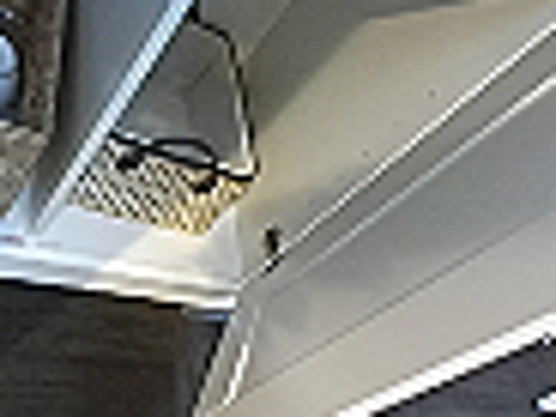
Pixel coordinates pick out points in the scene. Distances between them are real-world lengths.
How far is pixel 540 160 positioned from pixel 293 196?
504 mm

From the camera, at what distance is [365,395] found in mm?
495

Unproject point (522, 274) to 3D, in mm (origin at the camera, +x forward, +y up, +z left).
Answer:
(426, -52, -191)

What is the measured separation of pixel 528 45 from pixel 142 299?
723 mm

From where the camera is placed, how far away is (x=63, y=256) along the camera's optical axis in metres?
0.835

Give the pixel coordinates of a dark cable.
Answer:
(250, 105)

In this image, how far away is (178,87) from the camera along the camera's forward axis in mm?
1179

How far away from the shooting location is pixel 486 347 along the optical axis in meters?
0.411

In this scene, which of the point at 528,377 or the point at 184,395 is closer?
the point at 184,395

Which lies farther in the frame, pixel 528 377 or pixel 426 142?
pixel 528 377

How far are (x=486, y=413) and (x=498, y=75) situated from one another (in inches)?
41.04

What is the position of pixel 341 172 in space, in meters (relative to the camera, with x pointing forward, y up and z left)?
(0.871, 0.058, -0.101)

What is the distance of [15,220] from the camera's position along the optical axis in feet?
2.638

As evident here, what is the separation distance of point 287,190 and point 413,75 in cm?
30.7

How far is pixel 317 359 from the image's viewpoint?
2.026 feet

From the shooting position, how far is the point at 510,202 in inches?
19.86

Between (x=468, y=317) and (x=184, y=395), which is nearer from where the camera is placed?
(x=468, y=317)

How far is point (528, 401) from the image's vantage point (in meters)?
1.548
